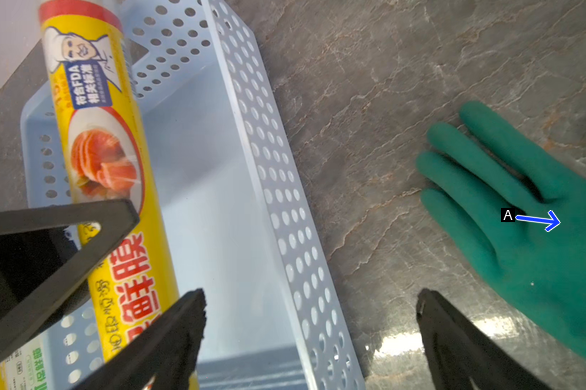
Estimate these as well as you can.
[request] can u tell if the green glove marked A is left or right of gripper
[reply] right
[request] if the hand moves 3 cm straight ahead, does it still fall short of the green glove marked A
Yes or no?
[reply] yes
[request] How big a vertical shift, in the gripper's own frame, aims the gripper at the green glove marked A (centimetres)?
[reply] 0.6 cm up
